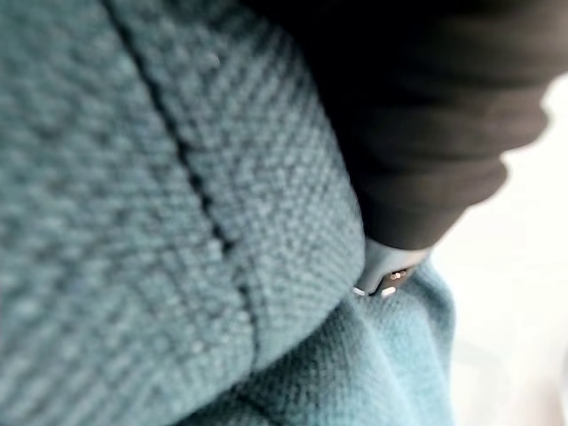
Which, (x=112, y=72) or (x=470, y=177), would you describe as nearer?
(x=112, y=72)

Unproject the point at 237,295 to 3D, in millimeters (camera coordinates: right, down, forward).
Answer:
(-11, 15, 52)

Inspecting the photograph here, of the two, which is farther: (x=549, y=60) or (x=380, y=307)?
(x=380, y=307)

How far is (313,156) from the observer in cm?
5.8

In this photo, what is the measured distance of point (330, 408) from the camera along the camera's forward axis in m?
0.061

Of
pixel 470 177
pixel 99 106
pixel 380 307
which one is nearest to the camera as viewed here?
pixel 99 106

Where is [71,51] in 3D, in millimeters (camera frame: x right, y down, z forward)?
(-30, -23, 36)

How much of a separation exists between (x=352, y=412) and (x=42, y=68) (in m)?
0.085

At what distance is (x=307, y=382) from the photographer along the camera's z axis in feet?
0.205

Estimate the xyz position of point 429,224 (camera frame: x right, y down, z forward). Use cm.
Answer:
(3.5, 0.1, 6.8)

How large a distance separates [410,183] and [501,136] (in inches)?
0.75

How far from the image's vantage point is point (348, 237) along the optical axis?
0.069m

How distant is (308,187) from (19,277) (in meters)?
0.047

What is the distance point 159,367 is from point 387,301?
73mm

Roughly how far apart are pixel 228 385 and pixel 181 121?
54mm

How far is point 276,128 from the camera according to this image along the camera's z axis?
52 mm

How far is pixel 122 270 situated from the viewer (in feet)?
0.137

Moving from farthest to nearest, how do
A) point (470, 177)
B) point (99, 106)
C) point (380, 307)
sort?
point (380, 307) → point (470, 177) → point (99, 106)

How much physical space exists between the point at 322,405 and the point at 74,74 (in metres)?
0.076

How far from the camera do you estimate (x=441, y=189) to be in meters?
0.062

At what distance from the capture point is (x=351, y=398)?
64 millimetres

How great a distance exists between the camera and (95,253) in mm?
40

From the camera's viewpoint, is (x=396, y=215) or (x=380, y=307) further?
(x=380, y=307)
